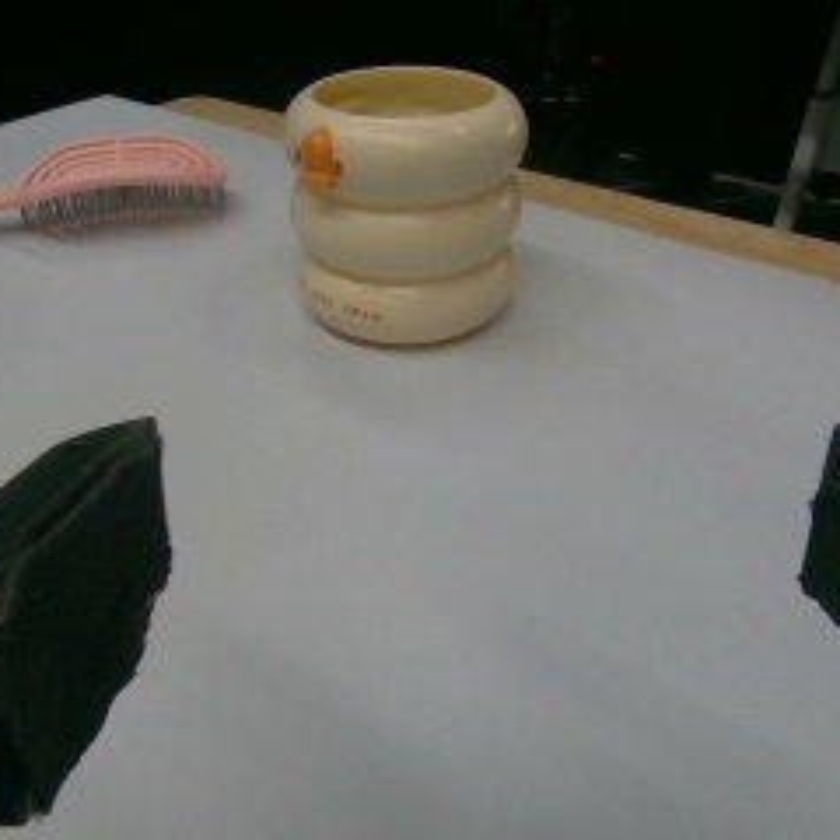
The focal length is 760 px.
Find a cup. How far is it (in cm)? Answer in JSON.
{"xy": [407, 134], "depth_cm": 28.3}
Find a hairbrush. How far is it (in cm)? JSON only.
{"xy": [113, 180], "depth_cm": 42.4}
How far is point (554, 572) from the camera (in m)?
0.24
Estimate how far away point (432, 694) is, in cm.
20.5
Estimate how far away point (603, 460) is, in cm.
27.9
